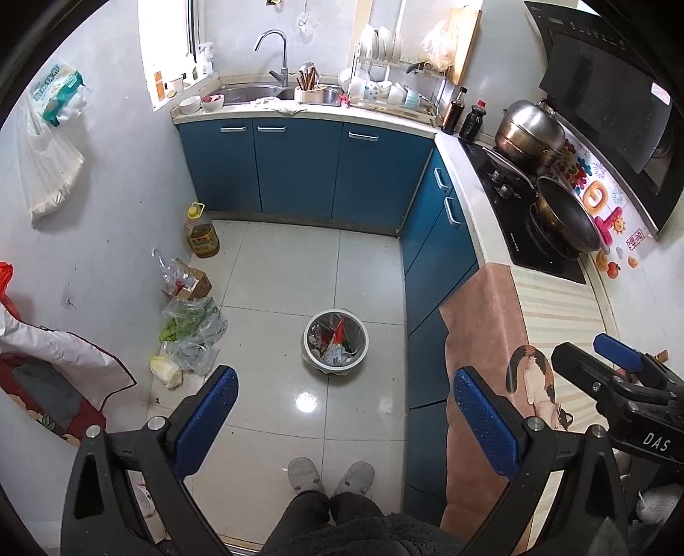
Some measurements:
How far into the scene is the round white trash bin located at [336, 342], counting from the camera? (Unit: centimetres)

Roughly 102.2 cm

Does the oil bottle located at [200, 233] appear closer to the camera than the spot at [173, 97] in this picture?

No

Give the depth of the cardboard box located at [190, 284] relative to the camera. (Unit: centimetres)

Roughly 114.3 cm

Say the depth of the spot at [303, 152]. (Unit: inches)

Roughly 43.9 in

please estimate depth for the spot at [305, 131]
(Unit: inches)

Roughly 39.9 in

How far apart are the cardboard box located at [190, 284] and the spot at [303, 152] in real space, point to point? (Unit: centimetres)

Roughly 84.5 cm

